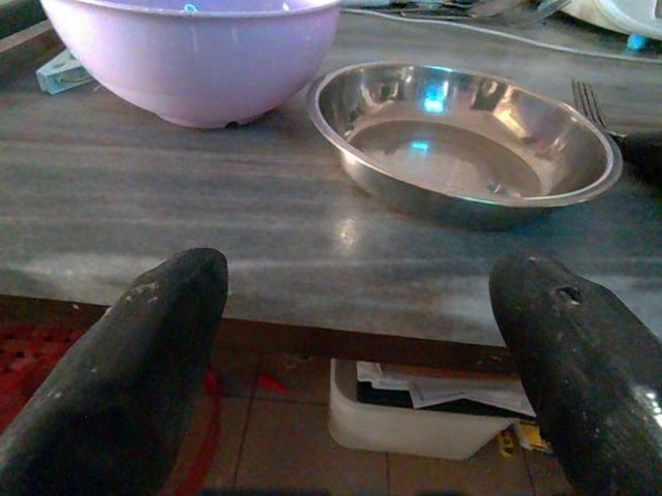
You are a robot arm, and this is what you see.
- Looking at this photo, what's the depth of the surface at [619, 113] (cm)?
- 33.0 cm.
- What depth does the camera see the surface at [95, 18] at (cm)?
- 16.4 cm.
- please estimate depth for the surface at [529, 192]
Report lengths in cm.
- 21.3 cm.
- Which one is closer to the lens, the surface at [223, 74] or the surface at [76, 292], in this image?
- The surface at [76, 292].
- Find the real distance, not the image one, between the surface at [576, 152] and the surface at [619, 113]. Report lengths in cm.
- 17.3 cm.
